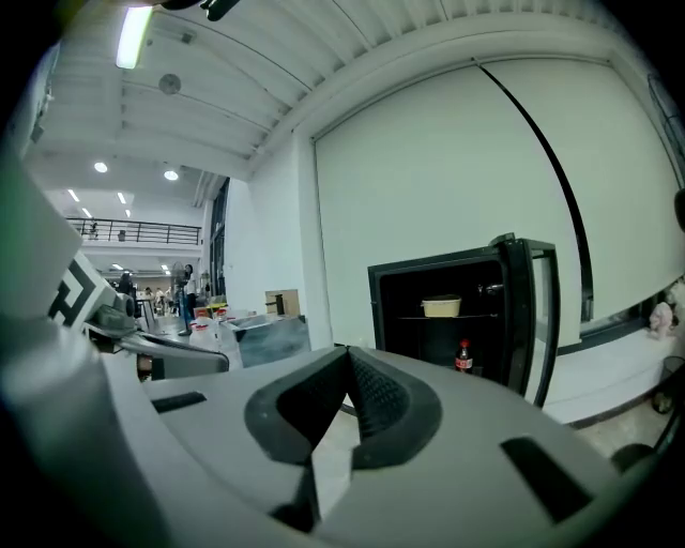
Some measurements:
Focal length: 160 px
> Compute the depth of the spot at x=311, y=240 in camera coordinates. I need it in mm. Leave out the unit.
1359
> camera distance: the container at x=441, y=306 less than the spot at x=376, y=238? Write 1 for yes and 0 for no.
1
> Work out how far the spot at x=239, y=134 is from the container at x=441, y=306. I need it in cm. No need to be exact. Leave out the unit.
278
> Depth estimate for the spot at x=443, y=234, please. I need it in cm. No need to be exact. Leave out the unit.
84
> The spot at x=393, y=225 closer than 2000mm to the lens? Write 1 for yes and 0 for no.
1
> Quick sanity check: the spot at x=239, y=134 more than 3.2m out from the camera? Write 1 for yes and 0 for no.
0
